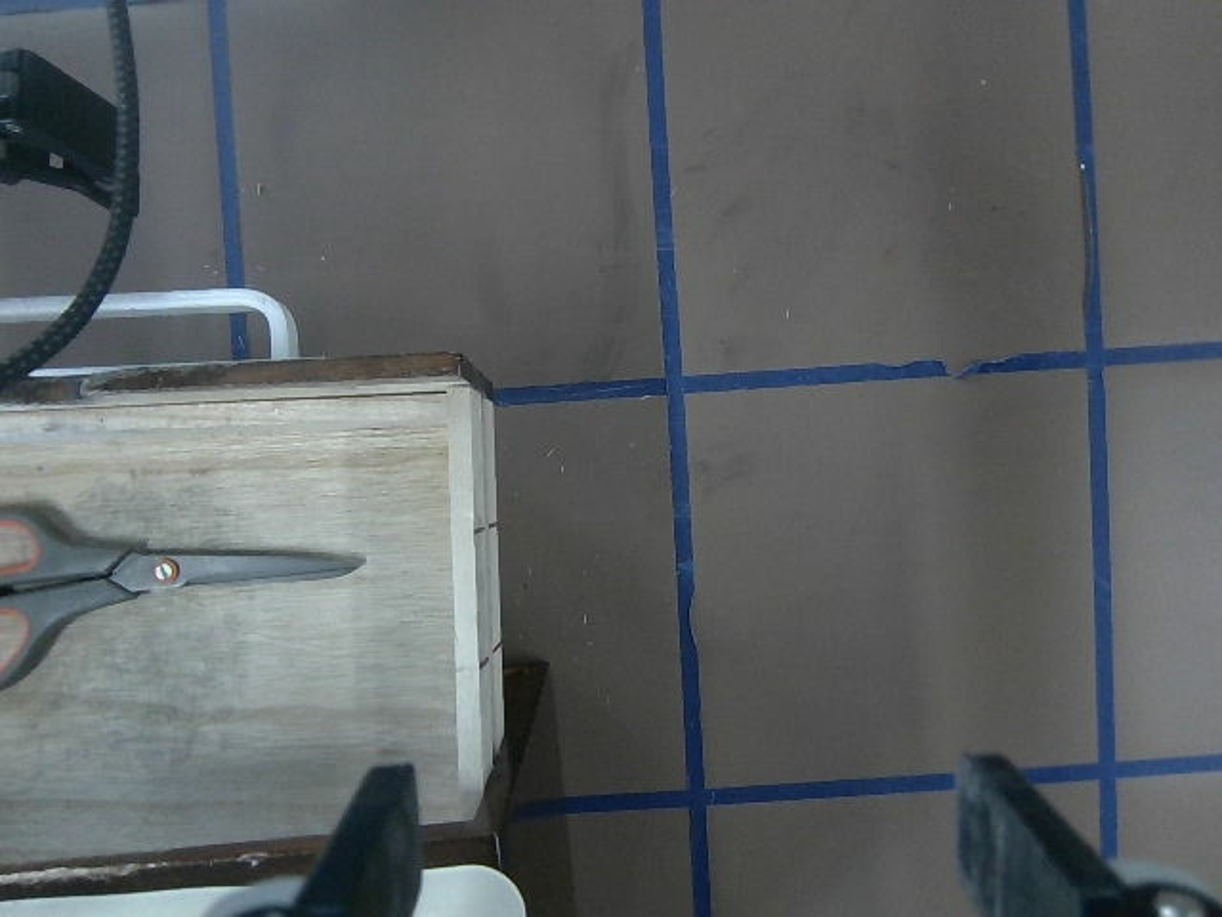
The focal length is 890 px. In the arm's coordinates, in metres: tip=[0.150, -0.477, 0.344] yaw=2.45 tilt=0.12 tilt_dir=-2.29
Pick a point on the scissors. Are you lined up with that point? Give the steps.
Scissors: at (58, 577)
Spot straight below the gripper: (641, 573)
Offset right in the image ~ -0.253 m
Offset up in the image ~ 0.016 m
Image right, in the arm's axes = (cos(yaw), sin(yaw)) = (cos(2.45), sin(2.45)) = (-0.770, 0.638)
Image up, in the arm's axes = (-sin(yaw), cos(yaw)) = (-0.638, -0.770)
Move = offset right * image right + offset up * image up = -0.253 * (-0.770, 0.638) + 0.016 * (-0.638, -0.770) = (0.185, -0.174) m
Goal = tip + move = (0.150, -0.477) + (0.185, -0.174) = (0.335, -0.651) m
Distance to move = sqrt(0.185**2 + (-0.174)**2) = 0.254 m
Lined up (within 0.02 m)? 0.254 >= 0.02, so no
